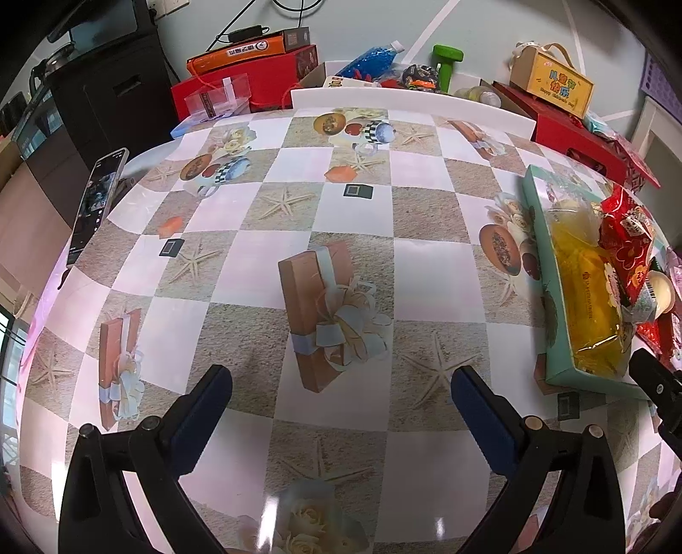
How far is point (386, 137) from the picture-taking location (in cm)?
26.2

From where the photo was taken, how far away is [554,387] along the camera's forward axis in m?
0.12

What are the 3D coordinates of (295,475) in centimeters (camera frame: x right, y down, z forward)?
(-2.4, 9.6, 11.3)

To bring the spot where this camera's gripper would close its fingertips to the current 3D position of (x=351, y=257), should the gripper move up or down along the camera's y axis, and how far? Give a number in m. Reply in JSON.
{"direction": "up", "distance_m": 0.060}

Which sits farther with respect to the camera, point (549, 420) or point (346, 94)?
point (346, 94)

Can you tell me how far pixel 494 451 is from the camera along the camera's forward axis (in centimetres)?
6.3

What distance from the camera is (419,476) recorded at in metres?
0.11

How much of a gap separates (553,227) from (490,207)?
0.214 ft

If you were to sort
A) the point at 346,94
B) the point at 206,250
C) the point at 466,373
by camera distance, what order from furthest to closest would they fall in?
the point at 346,94
the point at 206,250
the point at 466,373

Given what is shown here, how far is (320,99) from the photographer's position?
1.048ft

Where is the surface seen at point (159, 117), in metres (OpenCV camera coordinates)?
(-0.402, -0.392, 0.378)

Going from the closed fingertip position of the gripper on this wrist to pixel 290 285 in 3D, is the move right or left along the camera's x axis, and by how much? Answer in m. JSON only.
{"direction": "left", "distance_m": 0.032}

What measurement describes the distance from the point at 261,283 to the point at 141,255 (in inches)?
5.56

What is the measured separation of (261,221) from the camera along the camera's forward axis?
0.669ft

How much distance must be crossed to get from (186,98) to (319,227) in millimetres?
421

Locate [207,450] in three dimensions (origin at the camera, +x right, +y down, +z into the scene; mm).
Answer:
(-76, 91, 118)

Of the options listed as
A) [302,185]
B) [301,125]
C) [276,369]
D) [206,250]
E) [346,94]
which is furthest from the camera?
[346,94]

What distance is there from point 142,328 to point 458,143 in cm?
37.6

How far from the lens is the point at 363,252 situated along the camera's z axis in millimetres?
182

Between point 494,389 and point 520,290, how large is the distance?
0.260 feet

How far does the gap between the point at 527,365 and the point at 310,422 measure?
0.456ft

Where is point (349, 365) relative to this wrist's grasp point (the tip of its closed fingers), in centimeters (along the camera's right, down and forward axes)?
(0.6, 0.6, 1.3)

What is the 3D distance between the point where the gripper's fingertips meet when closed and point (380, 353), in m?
0.03

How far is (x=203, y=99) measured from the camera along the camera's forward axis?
12.77 inches

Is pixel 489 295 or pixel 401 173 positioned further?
pixel 401 173

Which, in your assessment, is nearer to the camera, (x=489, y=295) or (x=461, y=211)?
(x=489, y=295)

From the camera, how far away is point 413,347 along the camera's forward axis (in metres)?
0.15
